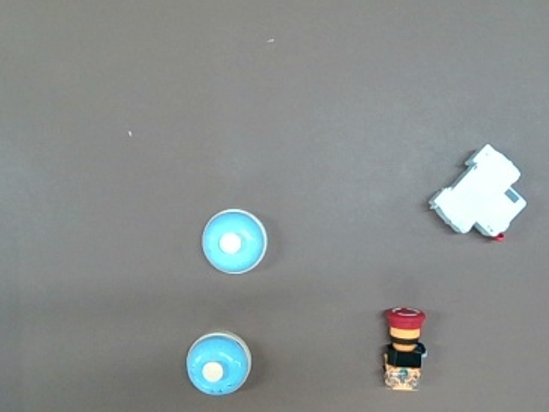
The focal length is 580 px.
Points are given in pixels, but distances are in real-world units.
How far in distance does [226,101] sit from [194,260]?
0.532 ft

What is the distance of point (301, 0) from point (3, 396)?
0.507 metres

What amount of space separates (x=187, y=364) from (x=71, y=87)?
0.982 ft

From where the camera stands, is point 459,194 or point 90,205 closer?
point 459,194

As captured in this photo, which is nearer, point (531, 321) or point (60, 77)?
point (531, 321)

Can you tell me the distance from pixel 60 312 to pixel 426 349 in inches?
14.76

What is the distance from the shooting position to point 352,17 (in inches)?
23.03

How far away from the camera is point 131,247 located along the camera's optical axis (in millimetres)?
603

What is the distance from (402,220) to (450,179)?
62mm

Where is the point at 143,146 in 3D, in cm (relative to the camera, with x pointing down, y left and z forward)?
(-5.8, 13.0, 60.3)

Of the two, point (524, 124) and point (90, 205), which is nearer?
point (524, 124)

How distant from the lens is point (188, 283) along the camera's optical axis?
0.597m

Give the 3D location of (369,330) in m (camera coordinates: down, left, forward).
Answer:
(0.126, -0.096, 0.577)

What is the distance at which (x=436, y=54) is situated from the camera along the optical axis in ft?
1.890

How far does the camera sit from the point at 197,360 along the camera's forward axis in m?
0.557

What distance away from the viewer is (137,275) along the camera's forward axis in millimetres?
602

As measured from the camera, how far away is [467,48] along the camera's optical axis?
57.3cm

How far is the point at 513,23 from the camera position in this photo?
1.868 ft

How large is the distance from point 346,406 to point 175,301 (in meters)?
0.207

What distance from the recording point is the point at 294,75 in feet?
1.934

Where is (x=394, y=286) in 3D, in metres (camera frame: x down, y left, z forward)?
(0.081, -0.122, 0.576)
